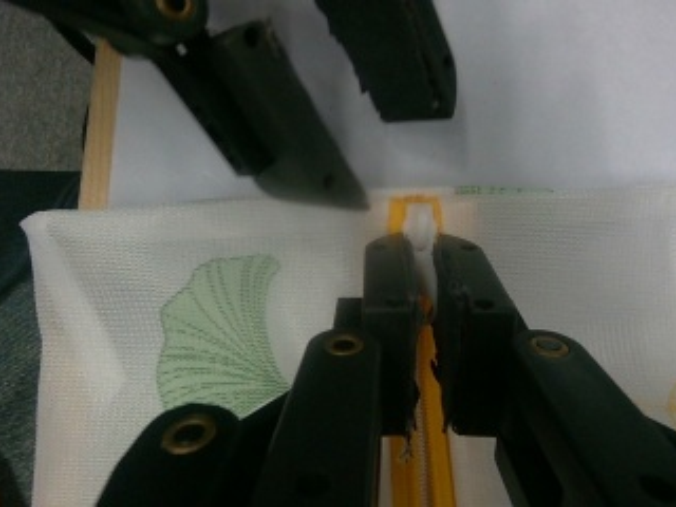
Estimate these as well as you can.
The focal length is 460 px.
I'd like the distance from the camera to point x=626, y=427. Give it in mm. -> 51
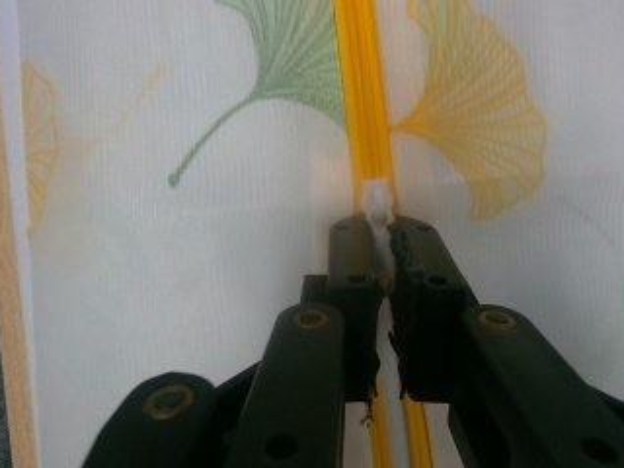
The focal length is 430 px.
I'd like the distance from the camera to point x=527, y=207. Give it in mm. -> 118
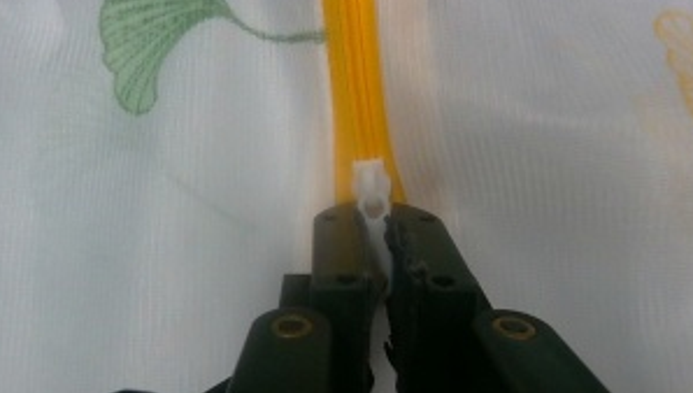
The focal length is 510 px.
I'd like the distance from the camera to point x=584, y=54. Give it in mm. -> 118
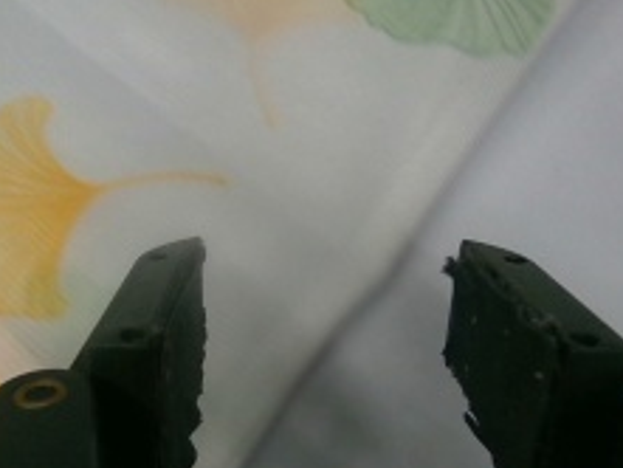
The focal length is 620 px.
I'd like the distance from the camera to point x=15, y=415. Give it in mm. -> 64
